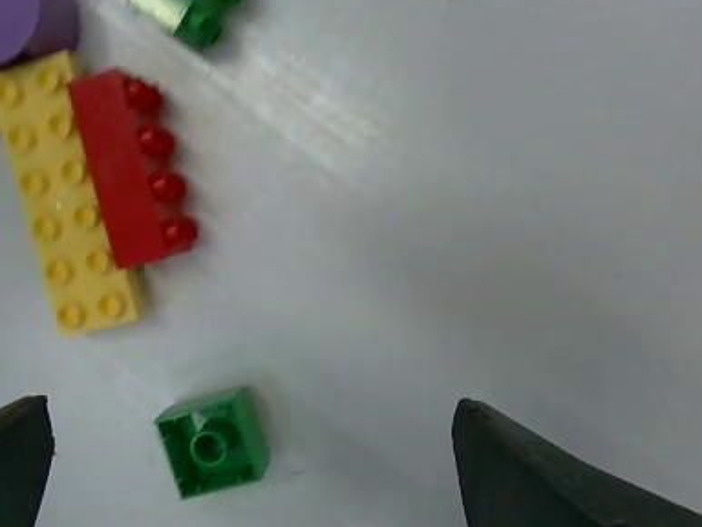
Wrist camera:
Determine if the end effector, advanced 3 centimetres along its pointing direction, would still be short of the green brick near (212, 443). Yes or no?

Yes

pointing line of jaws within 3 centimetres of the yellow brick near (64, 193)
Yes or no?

No

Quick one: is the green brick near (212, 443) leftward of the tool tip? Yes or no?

Yes

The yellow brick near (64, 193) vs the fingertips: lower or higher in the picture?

Higher

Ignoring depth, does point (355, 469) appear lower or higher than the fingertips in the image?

Lower

